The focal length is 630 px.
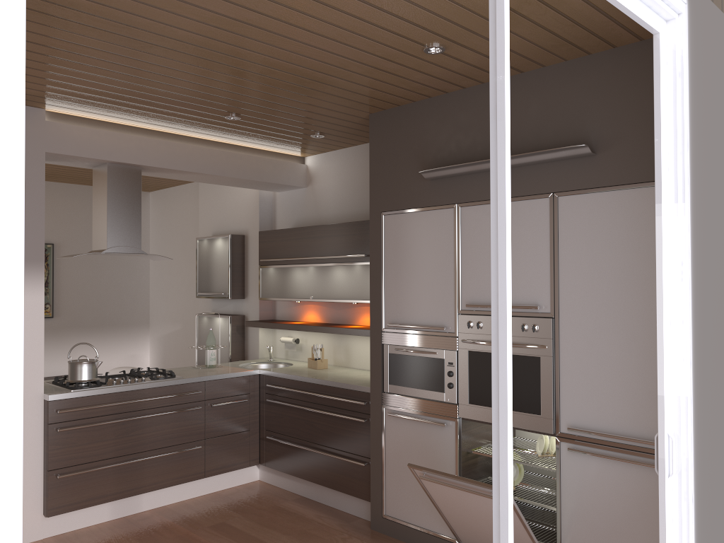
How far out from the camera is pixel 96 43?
2.88 m

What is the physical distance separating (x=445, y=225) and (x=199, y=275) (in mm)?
3245

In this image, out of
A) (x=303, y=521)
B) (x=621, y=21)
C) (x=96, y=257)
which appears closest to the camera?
(x=621, y=21)

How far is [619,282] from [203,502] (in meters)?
3.30

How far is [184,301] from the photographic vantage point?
695cm

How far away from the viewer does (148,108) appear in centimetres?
396

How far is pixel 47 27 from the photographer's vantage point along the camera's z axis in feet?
8.88

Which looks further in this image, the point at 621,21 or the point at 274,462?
the point at 274,462

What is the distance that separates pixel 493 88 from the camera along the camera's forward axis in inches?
58.7

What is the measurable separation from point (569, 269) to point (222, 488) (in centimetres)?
320

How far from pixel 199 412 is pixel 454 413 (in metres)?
2.02

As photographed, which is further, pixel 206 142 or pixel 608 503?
pixel 206 142

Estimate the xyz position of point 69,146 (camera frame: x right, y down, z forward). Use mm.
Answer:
(-1899, -815, 4072)

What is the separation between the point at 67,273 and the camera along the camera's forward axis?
6.88 m

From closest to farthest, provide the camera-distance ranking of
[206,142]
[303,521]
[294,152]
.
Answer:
1. [303,521]
2. [206,142]
3. [294,152]

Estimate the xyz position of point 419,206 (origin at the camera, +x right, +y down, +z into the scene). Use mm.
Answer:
(349, -396, 3797)

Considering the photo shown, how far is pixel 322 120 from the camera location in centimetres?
426

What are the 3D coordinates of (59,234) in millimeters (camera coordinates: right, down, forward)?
(-3291, -404, 6827)

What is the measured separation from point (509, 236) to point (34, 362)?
3473mm

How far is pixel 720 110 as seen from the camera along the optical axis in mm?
2535

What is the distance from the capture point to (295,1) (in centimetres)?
246

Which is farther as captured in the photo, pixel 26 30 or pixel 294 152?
pixel 294 152

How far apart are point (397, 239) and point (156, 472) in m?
2.35
